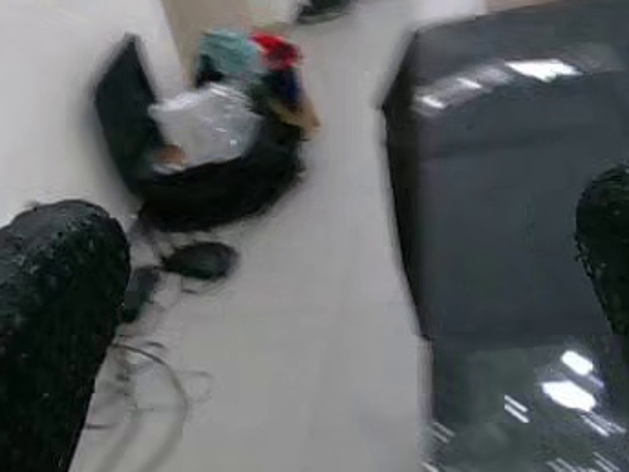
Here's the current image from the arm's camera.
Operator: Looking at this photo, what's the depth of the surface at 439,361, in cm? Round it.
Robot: About 35 cm
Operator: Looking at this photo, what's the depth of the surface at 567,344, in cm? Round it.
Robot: About 34 cm
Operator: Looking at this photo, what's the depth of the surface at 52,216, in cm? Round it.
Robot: About 9 cm
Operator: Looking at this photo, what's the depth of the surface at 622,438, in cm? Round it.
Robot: About 29 cm
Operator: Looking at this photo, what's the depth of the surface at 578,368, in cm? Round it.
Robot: About 33 cm
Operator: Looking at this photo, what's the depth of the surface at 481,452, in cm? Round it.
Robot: About 30 cm
